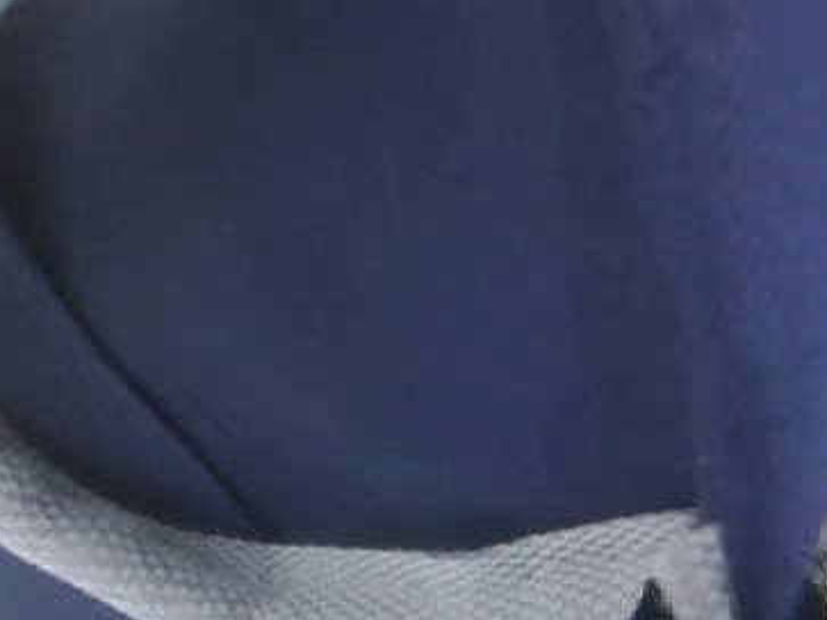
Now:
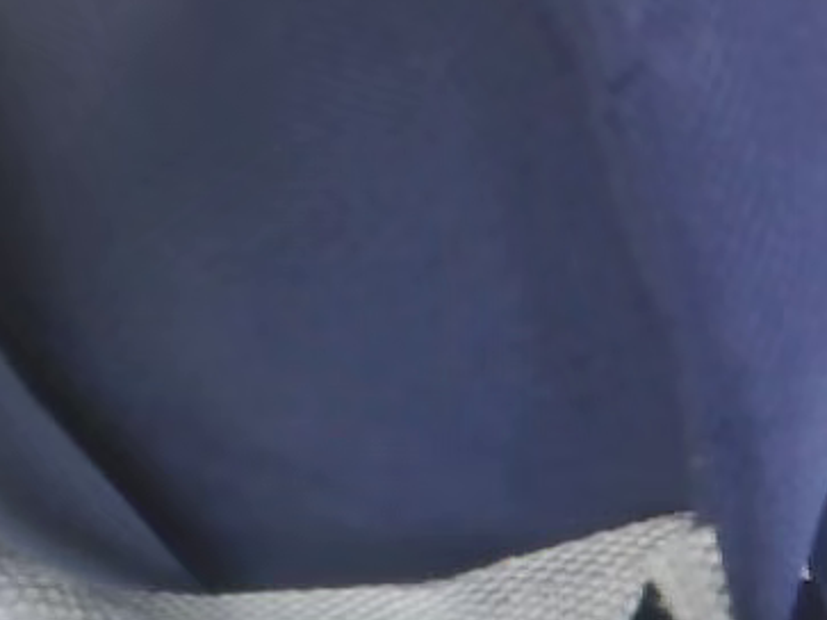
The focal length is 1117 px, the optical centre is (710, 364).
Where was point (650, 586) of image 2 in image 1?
moved
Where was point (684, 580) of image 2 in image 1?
moved
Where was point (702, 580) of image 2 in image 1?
moved
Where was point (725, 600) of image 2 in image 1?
moved
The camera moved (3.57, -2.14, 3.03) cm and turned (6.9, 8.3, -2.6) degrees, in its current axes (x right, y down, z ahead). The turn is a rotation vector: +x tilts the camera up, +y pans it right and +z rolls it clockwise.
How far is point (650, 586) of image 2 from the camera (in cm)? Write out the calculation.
Match in image 1: it moved, so can't triangulate
Depth ~ 11.1 cm
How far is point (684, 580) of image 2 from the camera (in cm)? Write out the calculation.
Match in image 1: it moved, so can't triangulate
Depth ~ 10.5 cm
